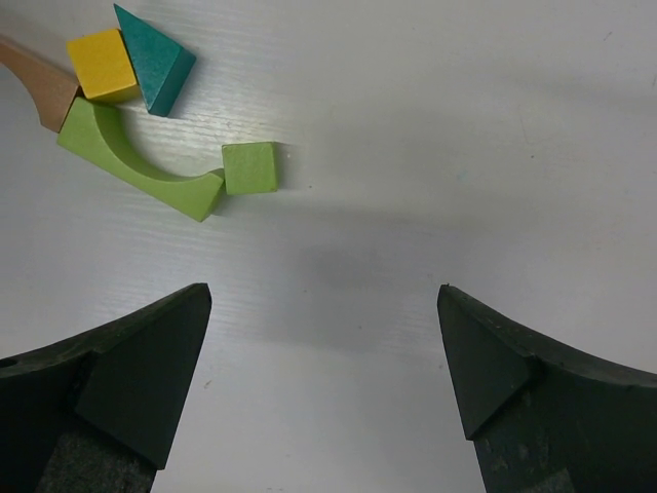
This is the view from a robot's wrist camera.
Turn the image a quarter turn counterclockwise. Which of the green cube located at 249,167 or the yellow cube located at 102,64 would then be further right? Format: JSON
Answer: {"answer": "the green cube"}
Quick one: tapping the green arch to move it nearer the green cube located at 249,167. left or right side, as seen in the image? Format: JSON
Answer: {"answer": "left"}
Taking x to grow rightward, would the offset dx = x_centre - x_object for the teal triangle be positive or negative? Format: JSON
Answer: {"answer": "positive"}
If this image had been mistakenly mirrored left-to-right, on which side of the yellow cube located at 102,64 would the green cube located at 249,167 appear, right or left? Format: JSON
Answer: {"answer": "left"}
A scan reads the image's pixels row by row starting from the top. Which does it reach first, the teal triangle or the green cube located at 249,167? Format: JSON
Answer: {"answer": "the teal triangle"}
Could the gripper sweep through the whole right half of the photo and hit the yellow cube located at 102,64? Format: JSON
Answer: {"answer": "no"}
